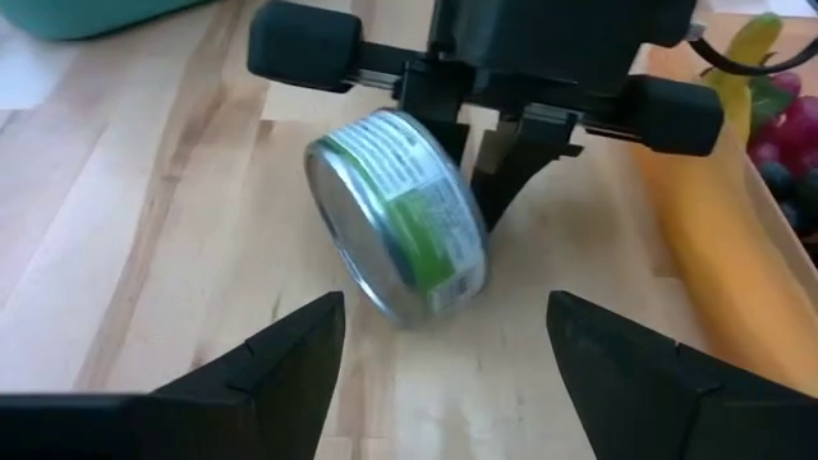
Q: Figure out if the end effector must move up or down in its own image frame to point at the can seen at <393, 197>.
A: The gripper should go up.
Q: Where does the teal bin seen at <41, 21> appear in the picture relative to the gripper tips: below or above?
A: The teal bin seen at <41, 21> appears above the gripper tips in the picture.
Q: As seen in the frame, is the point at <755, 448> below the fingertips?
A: Yes.
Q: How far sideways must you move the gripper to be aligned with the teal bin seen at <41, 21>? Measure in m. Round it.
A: Close to 0.25 m left.
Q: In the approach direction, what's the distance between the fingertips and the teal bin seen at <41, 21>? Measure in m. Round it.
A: Roughly 0.19 m ahead of the tips.
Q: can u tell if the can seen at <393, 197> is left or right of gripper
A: Left, I think.
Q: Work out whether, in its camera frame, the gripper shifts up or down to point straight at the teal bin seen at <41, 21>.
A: Up, toward the teal bin seen at <41, 21>.
